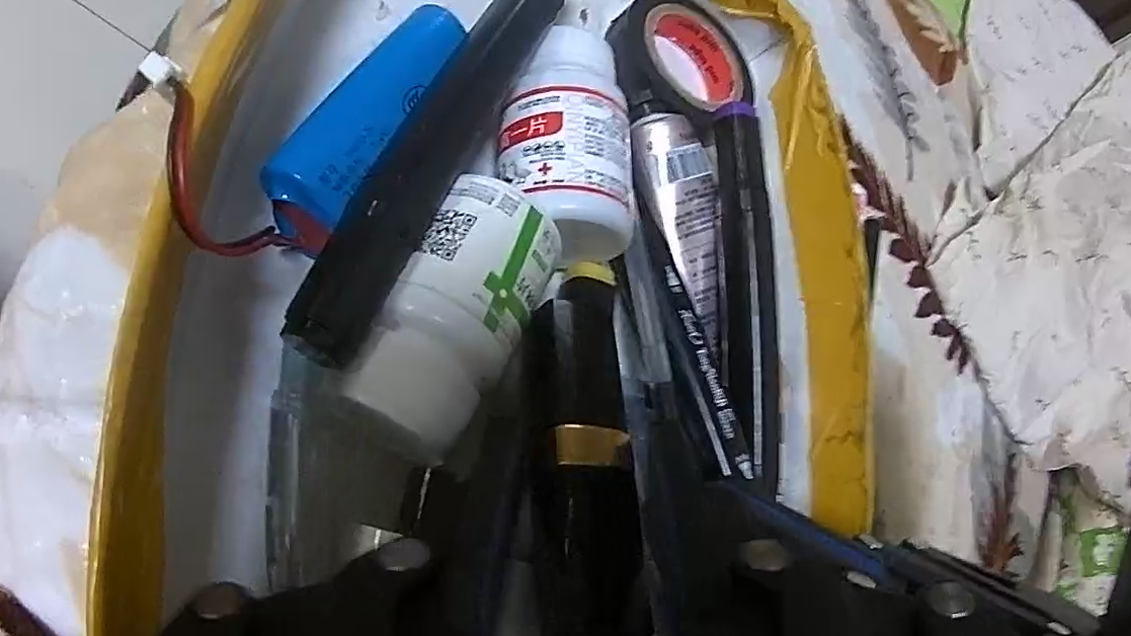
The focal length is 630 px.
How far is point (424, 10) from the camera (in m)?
0.143
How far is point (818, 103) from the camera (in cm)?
22.1
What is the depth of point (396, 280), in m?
0.115
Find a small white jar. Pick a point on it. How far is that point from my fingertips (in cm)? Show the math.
Where the fingertips would meet: at (581, 434), depth ≈ 13.1 cm
Small white jar: at (564, 124), depth ≈ 14.6 cm
Forward = object depth − fingertip depth = 14.6 − 13.1 = 1.5 cm
Right of the fingertips ≈ -0.4 cm
Down from the fingertips ≈ -7.0 cm
Straight-line distance = √(forward² + right² + down²) = √(1.5² + (-0.4)² + (-7.0)²) = 7.2 cm
